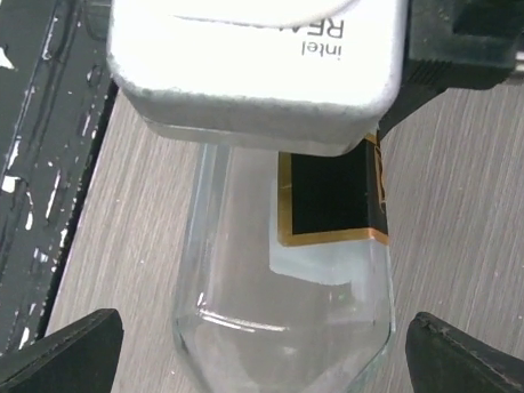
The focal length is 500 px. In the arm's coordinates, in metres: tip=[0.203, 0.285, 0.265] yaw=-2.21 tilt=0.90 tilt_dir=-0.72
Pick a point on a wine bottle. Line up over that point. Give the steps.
Wine bottle: at (283, 296)
Spot straight below the gripper: (259, 321)
Error right in the image ~ 0.007 m
Error up in the image ~ 0.008 m
Image right, in the arm's axes = (cos(yaw), sin(yaw)) = (cos(-2.21), sin(-2.21)) = (-0.597, -0.803)
Image up, in the arm's axes = (-sin(yaw), cos(yaw)) = (0.803, -0.597)
Move = error right * image right + error up * image up = 0.007 * (-0.597, -0.803) + 0.008 * (0.803, -0.597) = (0.002, -0.010) m
Goal = tip + move = (0.203, 0.285) + (0.002, -0.010) = (0.205, 0.275) m
Length of the move = sqrt(0.002**2 + (-0.010)**2) = 0.010 m
Already lined up (within 0.02 m)? 0.010 < 0.02, so yes
